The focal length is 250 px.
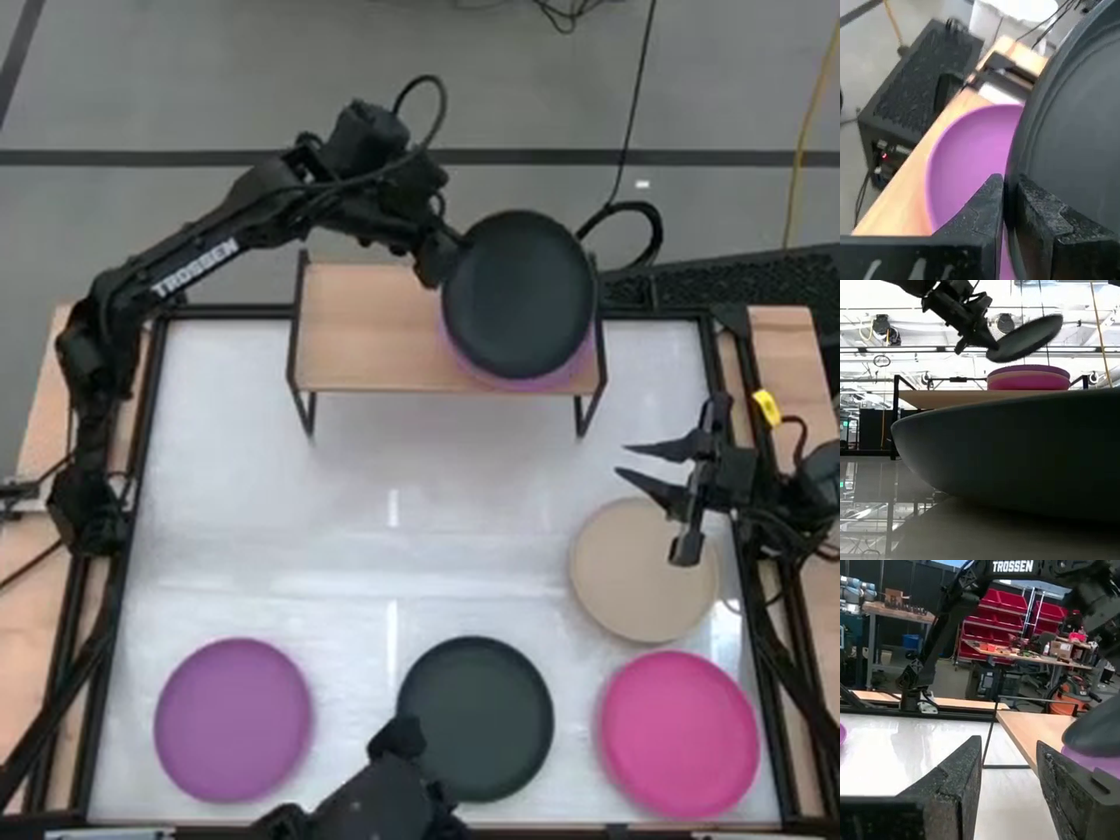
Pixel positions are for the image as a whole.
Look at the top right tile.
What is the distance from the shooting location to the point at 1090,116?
0.427 ft

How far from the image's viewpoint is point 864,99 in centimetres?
126.3

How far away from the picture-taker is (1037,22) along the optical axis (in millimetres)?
1060

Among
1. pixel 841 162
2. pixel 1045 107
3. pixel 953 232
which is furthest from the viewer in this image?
pixel 841 162

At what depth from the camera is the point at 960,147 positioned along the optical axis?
0.24 m

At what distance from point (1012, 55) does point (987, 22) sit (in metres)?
0.72

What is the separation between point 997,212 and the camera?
69mm

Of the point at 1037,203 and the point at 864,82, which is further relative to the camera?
the point at 864,82

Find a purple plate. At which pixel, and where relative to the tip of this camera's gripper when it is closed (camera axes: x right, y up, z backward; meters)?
[966, 155], offset (-0.025, 0.005, -0.130)

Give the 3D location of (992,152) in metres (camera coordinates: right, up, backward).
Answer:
(0.013, -0.012, -0.255)

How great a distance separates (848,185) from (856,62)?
715 mm

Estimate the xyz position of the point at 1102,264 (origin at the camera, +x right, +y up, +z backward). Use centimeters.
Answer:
(1.9, -1.9, -3.7)

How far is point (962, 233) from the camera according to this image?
5.8 centimetres

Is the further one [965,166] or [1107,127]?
[965,166]

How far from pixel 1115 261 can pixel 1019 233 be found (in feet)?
0.18

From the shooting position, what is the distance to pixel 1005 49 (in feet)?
1.92

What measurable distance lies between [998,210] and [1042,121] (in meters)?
0.06

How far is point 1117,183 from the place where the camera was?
0.488 feet
